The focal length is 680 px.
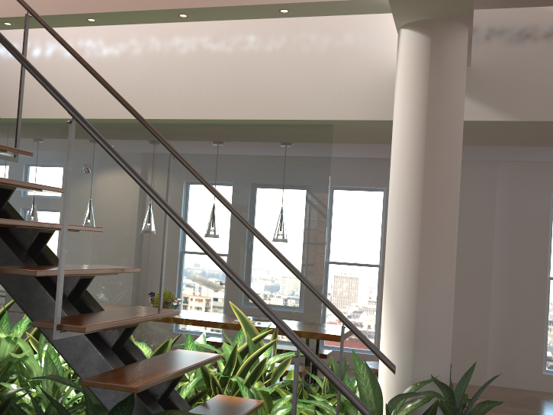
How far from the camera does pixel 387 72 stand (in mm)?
4036

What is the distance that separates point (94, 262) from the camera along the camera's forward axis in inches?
182

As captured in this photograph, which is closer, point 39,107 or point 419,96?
point 419,96

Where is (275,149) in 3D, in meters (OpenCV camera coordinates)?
(-0.01, -0.37, 4.33)

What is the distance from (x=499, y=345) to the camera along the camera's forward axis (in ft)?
27.0

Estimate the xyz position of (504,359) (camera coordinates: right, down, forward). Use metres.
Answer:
(2.72, 1.82, 8.21)

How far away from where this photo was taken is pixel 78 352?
2.41m

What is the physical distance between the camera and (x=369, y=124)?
13.7 ft

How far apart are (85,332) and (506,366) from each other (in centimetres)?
709

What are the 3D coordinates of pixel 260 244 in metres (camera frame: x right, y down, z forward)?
(-0.10, 0.24, 4.31)

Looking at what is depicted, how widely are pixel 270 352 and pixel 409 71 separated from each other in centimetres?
167

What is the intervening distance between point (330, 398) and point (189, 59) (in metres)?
2.28

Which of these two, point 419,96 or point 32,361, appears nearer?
point 419,96

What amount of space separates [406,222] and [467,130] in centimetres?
130

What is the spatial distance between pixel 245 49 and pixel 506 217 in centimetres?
514

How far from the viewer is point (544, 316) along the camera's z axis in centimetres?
814

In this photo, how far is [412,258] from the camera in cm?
312

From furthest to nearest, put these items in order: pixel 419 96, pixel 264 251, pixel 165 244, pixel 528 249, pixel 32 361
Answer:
1. pixel 528 249
2. pixel 264 251
3. pixel 32 361
4. pixel 419 96
5. pixel 165 244

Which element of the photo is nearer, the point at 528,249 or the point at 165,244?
the point at 165,244

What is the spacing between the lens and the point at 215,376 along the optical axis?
3.64 metres

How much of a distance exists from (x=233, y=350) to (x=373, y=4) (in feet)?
6.00

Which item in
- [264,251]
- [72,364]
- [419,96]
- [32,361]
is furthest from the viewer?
[264,251]

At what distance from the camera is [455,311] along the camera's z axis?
827cm
